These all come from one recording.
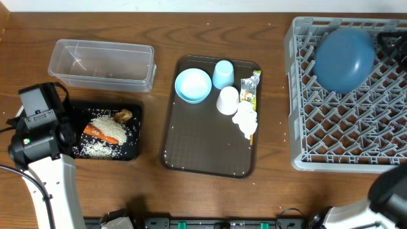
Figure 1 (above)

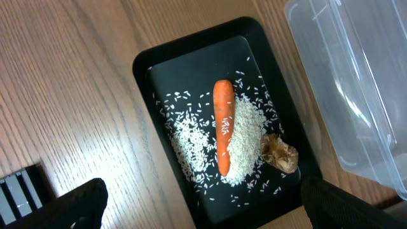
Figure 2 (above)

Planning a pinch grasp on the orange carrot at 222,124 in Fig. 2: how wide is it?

2.5 cm

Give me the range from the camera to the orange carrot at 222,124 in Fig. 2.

28.7 cm

